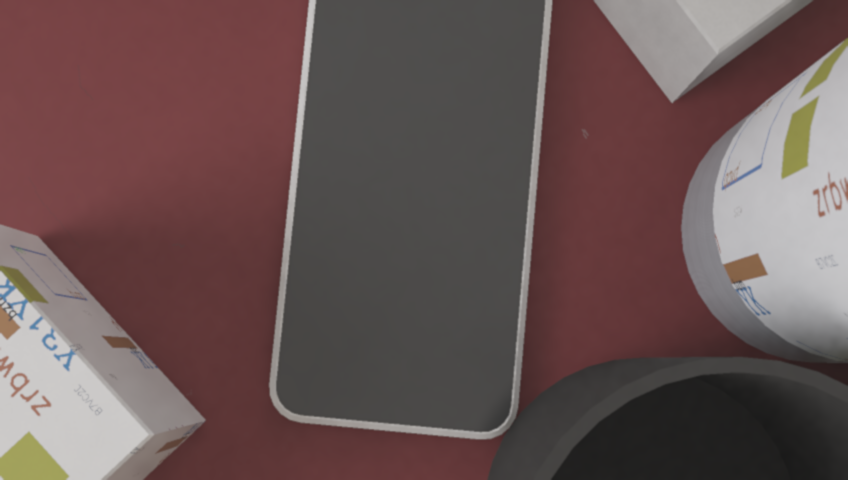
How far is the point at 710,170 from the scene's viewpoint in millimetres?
326

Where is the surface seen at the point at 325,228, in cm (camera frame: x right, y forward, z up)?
(-2.8, 34.4, 0.3)

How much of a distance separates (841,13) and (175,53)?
19.8cm

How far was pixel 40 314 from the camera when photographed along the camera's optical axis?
28.4 cm

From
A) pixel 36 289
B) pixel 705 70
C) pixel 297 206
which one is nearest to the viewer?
pixel 36 289

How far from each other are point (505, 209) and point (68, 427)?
0.134 metres

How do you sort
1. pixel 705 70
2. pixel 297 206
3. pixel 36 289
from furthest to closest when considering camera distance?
1. pixel 297 206
2. pixel 705 70
3. pixel 36 289

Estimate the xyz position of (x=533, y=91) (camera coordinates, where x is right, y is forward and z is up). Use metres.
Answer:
(0.032, 0.347, 0.043)

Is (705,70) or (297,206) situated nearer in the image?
(705,70)

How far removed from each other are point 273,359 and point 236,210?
46 millimetres

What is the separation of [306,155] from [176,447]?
0.299 feet

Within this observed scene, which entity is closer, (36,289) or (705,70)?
(36,289)

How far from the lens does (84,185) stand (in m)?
0.354

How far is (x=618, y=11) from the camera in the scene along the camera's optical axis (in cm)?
34.4

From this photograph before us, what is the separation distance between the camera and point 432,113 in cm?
34.7

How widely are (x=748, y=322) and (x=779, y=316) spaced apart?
3.1 centimetres

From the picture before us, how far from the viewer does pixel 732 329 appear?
1.128 feet

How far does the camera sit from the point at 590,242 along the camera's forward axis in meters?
0.351

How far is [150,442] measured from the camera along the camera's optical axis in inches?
11.35

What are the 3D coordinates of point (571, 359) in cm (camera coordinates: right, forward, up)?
(4.3, 34.8, -3.4)

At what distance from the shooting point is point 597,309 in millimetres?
349

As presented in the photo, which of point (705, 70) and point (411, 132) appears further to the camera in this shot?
point (411, 132)

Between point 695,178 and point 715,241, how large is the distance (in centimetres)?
3.9
